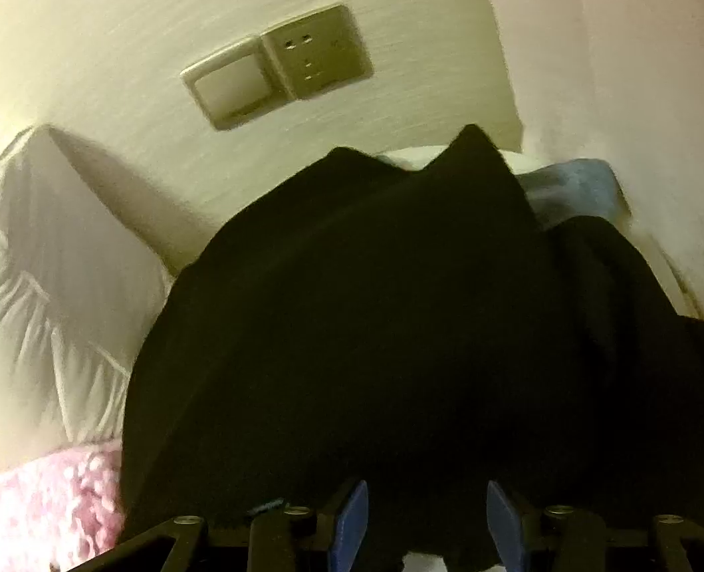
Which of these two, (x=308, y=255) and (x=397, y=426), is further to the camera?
(x=308, y=255)

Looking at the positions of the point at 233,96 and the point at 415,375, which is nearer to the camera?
the point at 415,375

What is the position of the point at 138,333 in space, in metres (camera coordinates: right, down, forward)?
(-0.273, 0.051, 0.582)

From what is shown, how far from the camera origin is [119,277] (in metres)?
0.573

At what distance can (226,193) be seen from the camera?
2.028ft

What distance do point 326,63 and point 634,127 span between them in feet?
1.099

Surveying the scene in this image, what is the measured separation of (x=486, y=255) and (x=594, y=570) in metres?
0.217

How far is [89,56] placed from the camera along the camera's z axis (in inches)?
17.40

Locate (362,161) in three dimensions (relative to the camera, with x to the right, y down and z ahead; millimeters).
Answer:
(8, -124, 477)

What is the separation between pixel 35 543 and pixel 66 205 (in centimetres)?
40.5

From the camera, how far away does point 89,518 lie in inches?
17.46

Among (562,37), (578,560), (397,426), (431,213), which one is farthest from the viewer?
(562,37)

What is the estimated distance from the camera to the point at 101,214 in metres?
0.558

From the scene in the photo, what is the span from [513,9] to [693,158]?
22.6 centimetres

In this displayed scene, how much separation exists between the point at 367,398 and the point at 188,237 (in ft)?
1.625

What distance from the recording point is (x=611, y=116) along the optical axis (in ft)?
1.097

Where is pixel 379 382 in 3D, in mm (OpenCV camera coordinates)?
(14, 48, 242)

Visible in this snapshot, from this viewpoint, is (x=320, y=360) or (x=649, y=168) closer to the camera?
(x=320, y=360)

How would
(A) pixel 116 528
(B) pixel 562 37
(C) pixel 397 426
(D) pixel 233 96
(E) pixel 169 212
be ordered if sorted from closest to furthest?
(C) pixel 397 426 < (B) pixel 562 37 < (A) pixel 116 528 < (D) pixel 233 96 < (E) pixel 169 212

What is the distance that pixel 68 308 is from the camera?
48.4cm

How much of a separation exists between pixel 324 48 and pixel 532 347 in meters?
0.411

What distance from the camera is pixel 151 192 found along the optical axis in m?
0.594

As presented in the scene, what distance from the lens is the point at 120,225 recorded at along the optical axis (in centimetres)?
59.3
